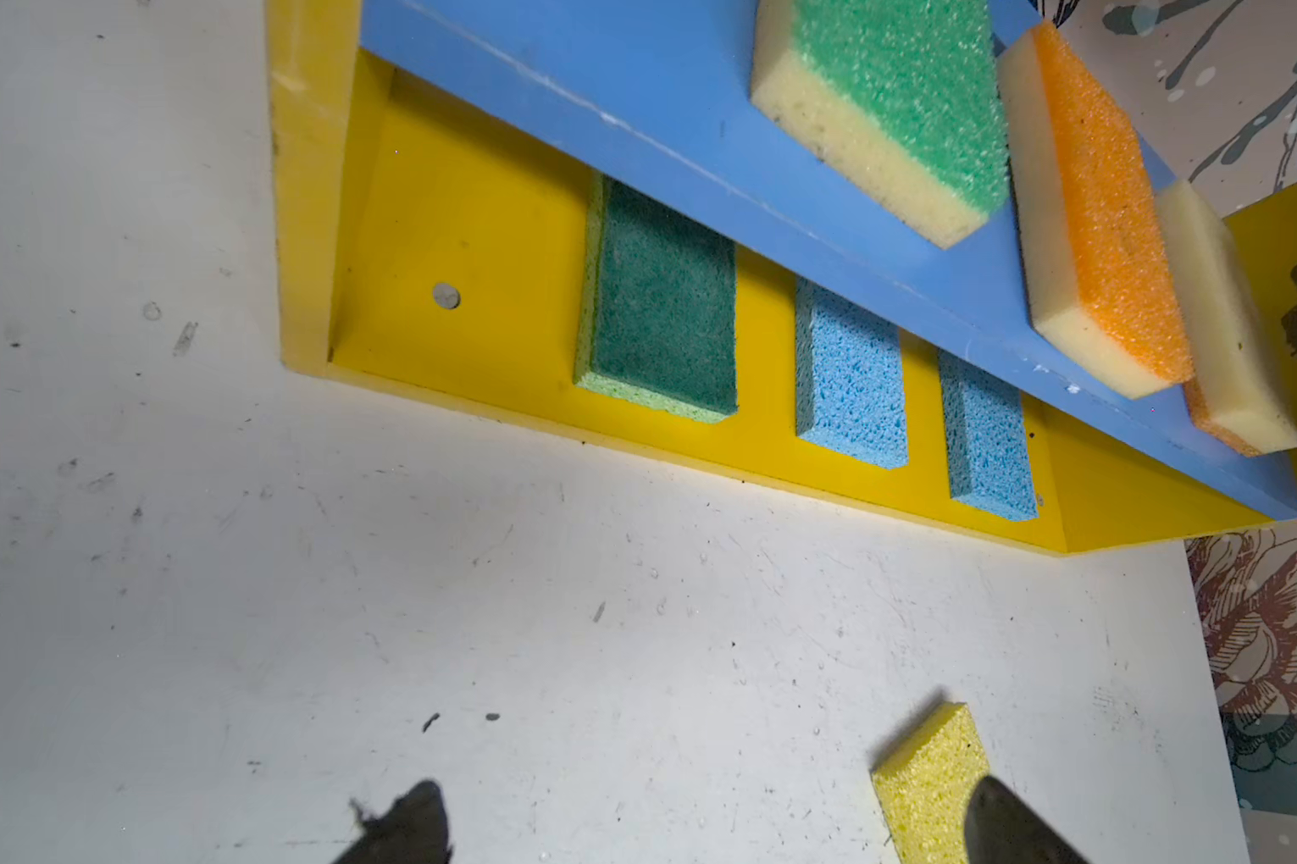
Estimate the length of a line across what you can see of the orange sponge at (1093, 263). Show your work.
Actual size ≈ 13.0 cm
Edges: (1036, 26), (1125, 395)
Size in pixels = √((1125 - 1036)² + (395 - 26)²) = 380 px
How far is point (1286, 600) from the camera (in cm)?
60.1
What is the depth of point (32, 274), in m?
0.161
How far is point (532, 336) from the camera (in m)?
0.230
